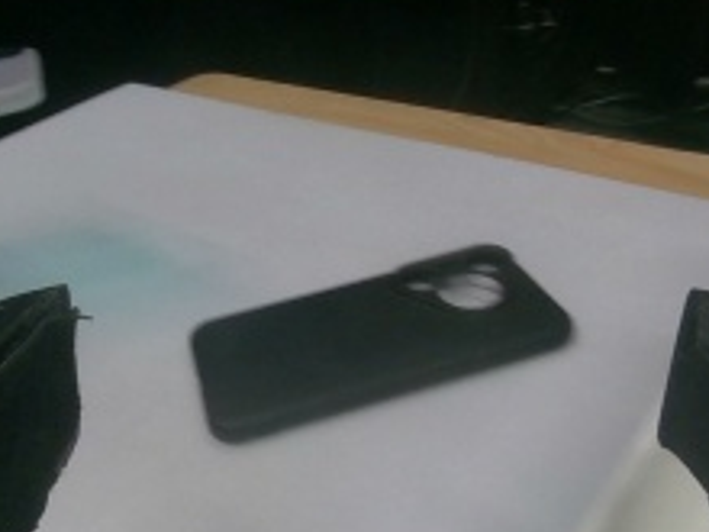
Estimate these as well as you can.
Query: Please compare pixel column 385, row 278 and pixel column 549, row 111 and say which is nearer to the camera.
Result: That's pixel column 385, row 278.
Query: I want to know how far pixel column 449, row 37 is from the camera.
Result: The camera is 1558 mm from pixel column 449, row 37.
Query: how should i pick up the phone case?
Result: close the jaws gently across its narrower width, since it's a hollow shell that could flex if squeezed too hard.
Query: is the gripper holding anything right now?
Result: no, the jaws are open and not holding anything.
Query: Could you estimate how much farther pixel column 359, row 236 is from the camera than the black phone case at column 375, row 340?
Result: Close to 92 mm.
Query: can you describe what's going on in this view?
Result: a black phone case with a round camera cutout lies on a white surface, between two dark gripper fingers at the left and right edges. there's a faint bluish-green patch on the left of the white surface and a strip of light wood along its far edge. the background beyond that is mostly dark, with a pale object partly visible at the upper left.
